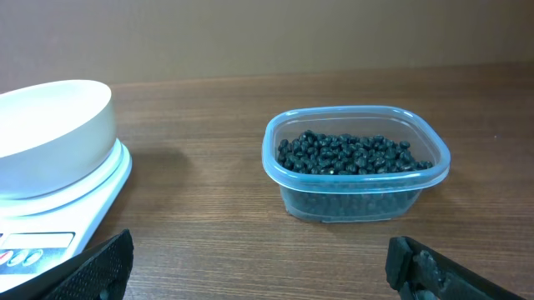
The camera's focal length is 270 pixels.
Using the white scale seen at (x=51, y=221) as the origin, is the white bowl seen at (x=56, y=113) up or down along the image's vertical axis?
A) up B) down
A
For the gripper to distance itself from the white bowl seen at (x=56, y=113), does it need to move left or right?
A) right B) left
A
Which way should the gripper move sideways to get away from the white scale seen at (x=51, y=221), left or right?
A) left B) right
B
